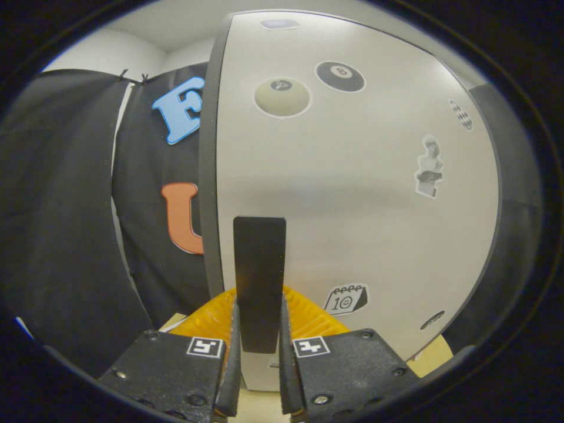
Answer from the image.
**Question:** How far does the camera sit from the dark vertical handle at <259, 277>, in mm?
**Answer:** From where the picture was taken, the dark vertical handle at <259, 277> is about 107 mm away.

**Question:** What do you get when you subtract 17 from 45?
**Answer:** Subtracting 17 from 45 gives 28.

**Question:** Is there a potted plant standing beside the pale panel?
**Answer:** No, there isn't.

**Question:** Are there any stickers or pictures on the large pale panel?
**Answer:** Yes, several stickers or pictures are on it.

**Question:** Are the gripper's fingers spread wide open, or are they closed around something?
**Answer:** The gripper appears closed around the dark vertical bar.

